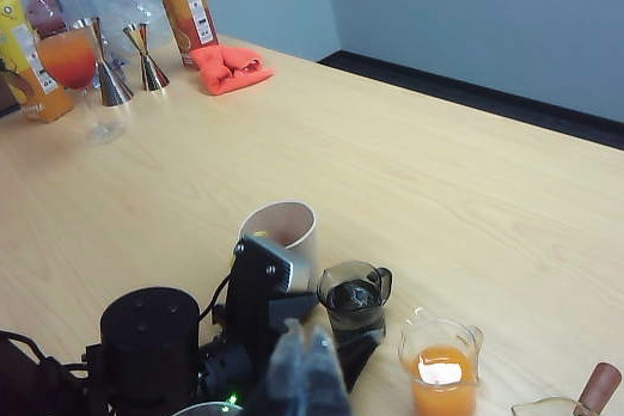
Prompt: how far in front of the tool tip is the measuring cup at 440,348, along the approach
I need it in centimeters.
Response: 22.5

Prompt: How should I move, left or right, to get my gripper in line with the measuring cup at 440,348?
Response: right

